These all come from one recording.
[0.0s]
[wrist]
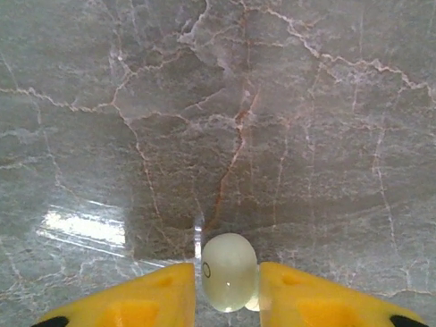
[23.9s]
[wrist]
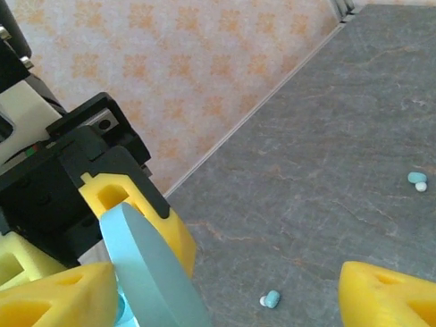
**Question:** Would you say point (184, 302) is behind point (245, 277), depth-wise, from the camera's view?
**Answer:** no

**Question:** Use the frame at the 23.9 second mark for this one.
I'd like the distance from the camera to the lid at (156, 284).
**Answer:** approx. 8.8cm

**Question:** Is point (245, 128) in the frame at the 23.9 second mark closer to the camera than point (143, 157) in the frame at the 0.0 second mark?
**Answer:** no

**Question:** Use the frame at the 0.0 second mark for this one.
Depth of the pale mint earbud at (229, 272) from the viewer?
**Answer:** approx. 9.3cm

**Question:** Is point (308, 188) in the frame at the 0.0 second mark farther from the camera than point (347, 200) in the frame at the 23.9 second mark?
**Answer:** no

